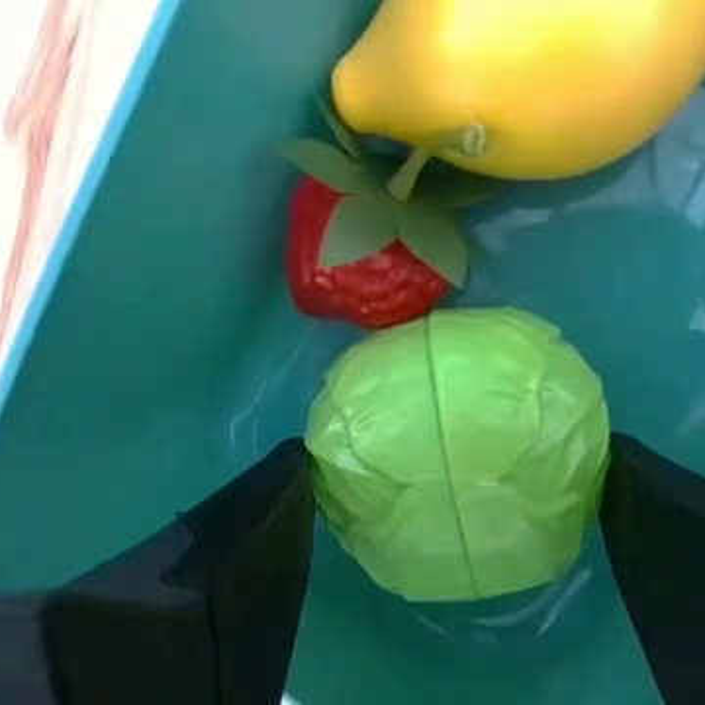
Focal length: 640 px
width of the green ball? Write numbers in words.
Four centimetres.
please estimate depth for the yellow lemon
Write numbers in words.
Eight centimetres.
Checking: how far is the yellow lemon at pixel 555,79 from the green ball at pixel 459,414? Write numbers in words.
Five centimetres.
